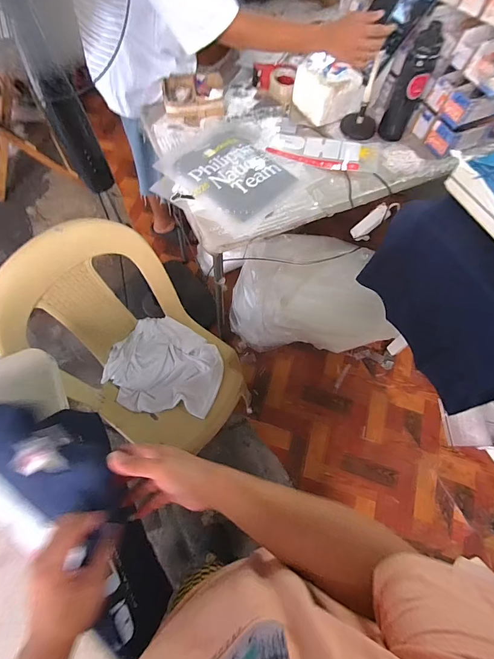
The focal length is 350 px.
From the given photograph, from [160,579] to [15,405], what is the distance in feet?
1.93

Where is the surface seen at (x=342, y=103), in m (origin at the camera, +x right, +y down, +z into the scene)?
(0.295, -0.701, 1.072)

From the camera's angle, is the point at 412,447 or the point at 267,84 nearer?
the point at 267,84

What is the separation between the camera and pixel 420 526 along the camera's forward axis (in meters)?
1.34

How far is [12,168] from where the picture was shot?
207.9 centimetres

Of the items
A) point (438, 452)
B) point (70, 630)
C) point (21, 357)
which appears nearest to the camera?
point (70, 630)

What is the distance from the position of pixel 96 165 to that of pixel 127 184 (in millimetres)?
1254

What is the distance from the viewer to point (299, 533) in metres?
0.39

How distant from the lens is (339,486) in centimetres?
138.2

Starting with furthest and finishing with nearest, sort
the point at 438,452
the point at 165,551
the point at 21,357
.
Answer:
the point at 438,452, the point at 165,551, the point at 21,357

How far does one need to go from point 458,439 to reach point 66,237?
1.34 metres

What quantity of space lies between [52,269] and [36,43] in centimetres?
44.9

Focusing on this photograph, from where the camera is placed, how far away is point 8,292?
0.77 m

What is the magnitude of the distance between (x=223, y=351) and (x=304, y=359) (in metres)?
0.56

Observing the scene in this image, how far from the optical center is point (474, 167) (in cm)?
66.5

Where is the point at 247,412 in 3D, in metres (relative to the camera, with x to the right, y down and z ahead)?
(0.001, 0.354, 1.490)

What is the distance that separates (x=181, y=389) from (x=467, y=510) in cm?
119.2

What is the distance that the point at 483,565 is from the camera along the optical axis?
1265mm

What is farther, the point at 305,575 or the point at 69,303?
the point at 69,303

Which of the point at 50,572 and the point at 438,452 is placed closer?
the point at 50,572

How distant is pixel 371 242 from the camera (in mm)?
1235

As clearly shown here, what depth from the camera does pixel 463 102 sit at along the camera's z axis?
3.074 ft

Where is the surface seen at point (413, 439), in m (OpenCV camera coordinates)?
(0.689, 0.452, 1.449)
